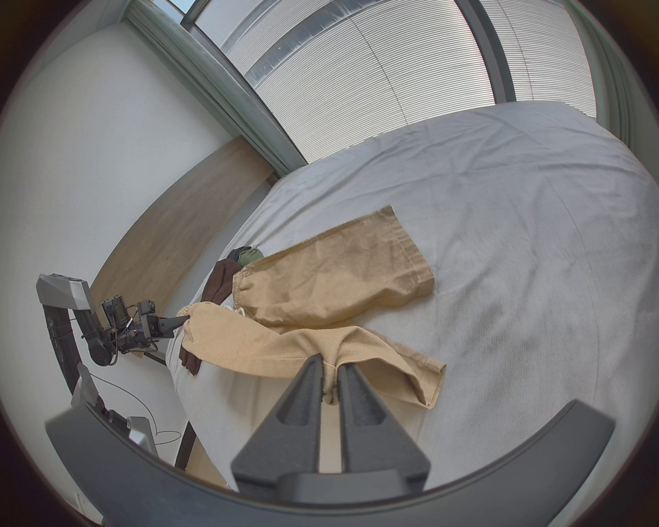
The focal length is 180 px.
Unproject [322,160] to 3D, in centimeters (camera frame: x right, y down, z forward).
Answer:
(-4.3, -64.8, 102.4)

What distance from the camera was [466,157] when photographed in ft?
1.15

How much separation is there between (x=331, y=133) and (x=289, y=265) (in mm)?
1049

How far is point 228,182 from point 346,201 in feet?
3.06

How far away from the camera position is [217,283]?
0.57 m

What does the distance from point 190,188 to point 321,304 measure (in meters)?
1.08

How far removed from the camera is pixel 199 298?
689 mm

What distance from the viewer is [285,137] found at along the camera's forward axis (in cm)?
105.6

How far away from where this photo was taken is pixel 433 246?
0.27m

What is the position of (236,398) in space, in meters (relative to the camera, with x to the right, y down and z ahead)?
(-0.192, 0.280, 0.290)

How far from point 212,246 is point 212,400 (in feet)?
2.79

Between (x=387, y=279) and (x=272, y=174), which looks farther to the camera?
(x=272, y=174)

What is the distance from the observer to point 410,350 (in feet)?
0.66

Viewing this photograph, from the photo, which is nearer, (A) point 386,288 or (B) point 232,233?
(A) point 386,288

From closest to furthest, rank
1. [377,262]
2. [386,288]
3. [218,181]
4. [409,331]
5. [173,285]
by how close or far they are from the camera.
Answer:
1. [409,331]
2. [386,288]
3. [377,262]
4. [173,285]
5. [218,181]

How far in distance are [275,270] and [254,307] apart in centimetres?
11.4

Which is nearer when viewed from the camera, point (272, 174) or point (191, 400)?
point (191, 400)

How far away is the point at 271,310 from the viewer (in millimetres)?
343

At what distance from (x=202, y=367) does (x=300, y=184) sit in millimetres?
919

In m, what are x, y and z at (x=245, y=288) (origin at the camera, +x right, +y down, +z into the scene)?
(-0.220, 0.066, 0.442)

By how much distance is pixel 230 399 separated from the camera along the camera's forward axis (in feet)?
0.97

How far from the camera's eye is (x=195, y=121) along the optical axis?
0.84 metres

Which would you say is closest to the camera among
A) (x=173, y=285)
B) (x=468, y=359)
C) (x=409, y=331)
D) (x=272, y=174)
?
(x=468, y=359)
